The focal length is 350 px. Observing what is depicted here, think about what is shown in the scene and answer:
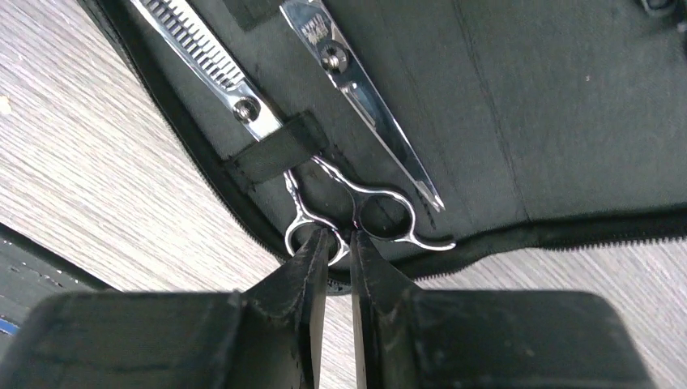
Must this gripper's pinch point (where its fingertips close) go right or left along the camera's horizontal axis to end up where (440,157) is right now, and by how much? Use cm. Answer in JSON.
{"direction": "right", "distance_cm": 3.9}

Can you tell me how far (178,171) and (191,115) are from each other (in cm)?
2.9

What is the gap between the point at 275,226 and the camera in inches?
6.05

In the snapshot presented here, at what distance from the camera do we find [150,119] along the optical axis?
0.137 metres

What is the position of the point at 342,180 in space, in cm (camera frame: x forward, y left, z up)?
(13.9, 0.1, 0.6)

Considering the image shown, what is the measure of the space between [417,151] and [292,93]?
5.1 cm

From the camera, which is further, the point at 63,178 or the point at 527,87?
the point at 63,178

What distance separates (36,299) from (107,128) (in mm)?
119

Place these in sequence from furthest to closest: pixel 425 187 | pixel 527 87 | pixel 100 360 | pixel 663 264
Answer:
1. pixel 663 264
2. pixel 425 187
3. pixel 527 87
4. pixel 100 360

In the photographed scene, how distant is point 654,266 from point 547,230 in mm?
71

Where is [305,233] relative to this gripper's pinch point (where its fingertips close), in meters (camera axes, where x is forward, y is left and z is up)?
(0.003, 0.015, 0.000)

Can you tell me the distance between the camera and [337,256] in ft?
0.507

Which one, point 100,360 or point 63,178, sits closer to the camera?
point 100,360

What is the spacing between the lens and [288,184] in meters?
0.140

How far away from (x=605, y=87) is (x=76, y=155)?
20.0 centimetres

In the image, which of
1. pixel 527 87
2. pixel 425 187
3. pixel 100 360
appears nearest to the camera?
pixel 100 360

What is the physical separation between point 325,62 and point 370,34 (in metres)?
0.017

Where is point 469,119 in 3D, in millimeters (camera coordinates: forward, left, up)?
(125, -44, 27)

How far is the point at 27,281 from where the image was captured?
18.0cm

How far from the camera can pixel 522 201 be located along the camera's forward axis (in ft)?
0.456

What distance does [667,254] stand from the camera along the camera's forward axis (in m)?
0.159

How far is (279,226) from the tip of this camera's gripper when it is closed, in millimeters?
27

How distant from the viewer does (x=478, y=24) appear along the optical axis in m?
0.109

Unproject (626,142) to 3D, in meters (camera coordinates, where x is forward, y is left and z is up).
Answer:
(0.121, -0.098, 0.019)

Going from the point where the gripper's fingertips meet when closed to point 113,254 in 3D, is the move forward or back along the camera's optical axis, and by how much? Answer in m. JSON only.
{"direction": "forward", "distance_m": 0.021}

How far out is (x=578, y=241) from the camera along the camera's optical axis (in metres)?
0.134

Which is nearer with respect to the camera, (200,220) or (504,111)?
(504,111)
